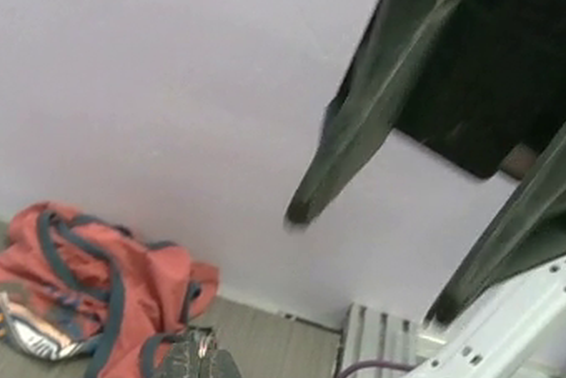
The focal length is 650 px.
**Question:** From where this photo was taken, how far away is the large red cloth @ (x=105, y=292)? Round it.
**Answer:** 74 centimeters

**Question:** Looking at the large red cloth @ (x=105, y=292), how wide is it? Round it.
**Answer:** 22 centimeters

